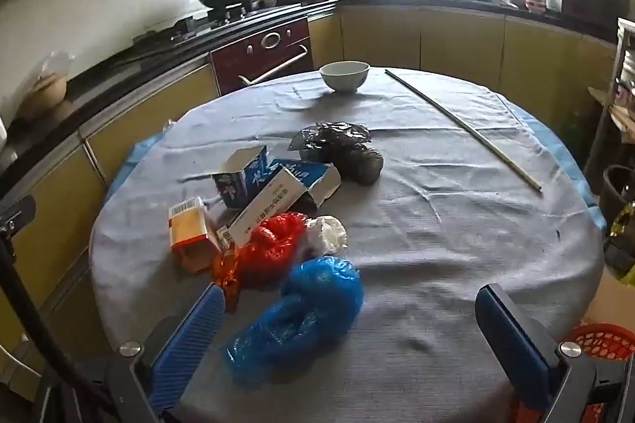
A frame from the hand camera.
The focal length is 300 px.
To fit around the white bowl, the fingers should spread 3.9 in.
Between the long thin stick and the white wad, the one closer to the camera is the white wad.
The grey cloth appears at a camera distance of 13.5 in.
Of the white bowl and the black bag at 343,149, the shallower in depth is the black bag.
Taking depth into account, the white wad at 328,232 and the red bag at 269,247 are 2.5 in apart.
The depth of the blue plastic bag at 303,311 is 8.7 in.
